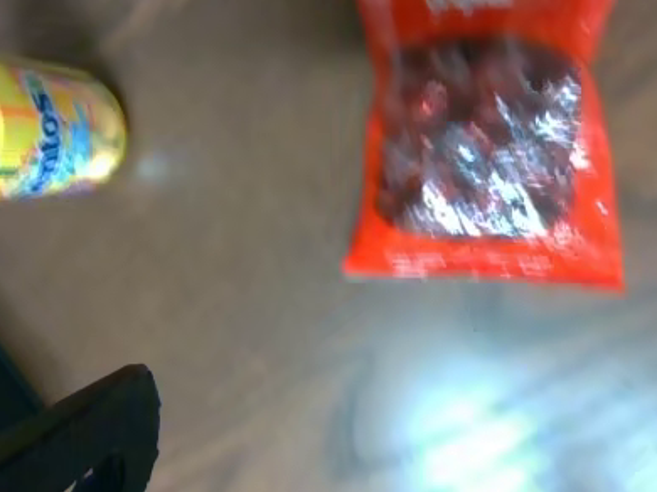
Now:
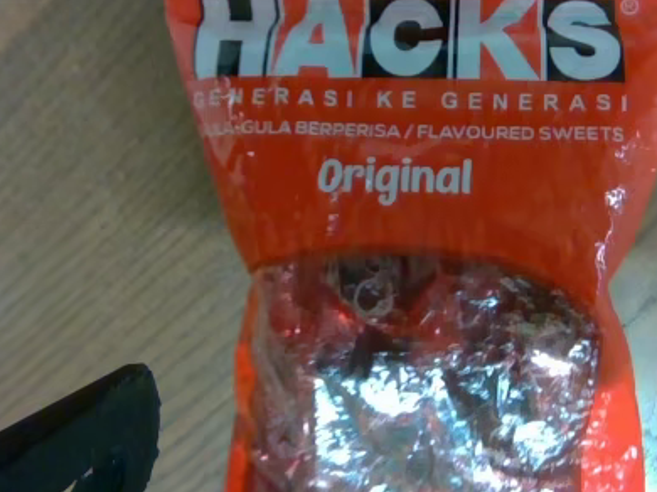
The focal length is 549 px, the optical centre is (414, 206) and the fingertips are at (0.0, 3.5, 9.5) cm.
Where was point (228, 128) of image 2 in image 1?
out of view
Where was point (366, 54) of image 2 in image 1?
out of view
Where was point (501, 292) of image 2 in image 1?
[524, 61]
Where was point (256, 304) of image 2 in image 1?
[390, 78]
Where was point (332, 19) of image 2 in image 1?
out of view
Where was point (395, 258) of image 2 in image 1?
[469, 44]
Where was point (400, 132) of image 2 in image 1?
out of view
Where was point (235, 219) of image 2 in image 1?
[375, 30]
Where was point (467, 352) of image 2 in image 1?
[506, 96]
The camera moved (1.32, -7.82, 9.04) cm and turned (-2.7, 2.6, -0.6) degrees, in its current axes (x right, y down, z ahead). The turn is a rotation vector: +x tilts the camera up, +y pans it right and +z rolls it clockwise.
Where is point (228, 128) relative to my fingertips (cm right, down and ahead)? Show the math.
Same point in image 1: out of view, so can't triangulate
Estimated depth ≈ 10.6 cm
Right of the camera = (x − centre x) × depth ÷ focal length = (228 − 414) × 10.6 ÷ 549 = -3.6 cm
Down from the camera = (y − centre y) × depth ÷ focal length = (128 − 206) × 10.6 ÷ 549 = -1.5 cm
Offset = (right, down, depth) − fingertips = (-3.6, -1.5, 10.6) − (0.0, 3.5, 9.5) = (-3.6, -5.0, 1.1) cm
Would the fingertips close on that exact spot? no
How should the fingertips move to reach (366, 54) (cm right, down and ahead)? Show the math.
Same point in image 1: out of view, so can't triangulate
Estimated depth ≈ 10.4 cm
Right of the camera = (x − centre x) × depth ÷ focal length = (366 − 414) × 10.4 ÷ 549 = -0.9 cm
Down from the camera = (y − centre y) × depth ÷ focal length = (54 − 206) × 10.4 ÷ 549 = -2.9 cm
Offset = (right, down, depth) − fingertips = (-0.9, -2.9, 10.4) − (0.0, 3.5, 9.5) = (-0.9, -6.4, 0.9) cm
Would the fingertips close on that exact spot? no
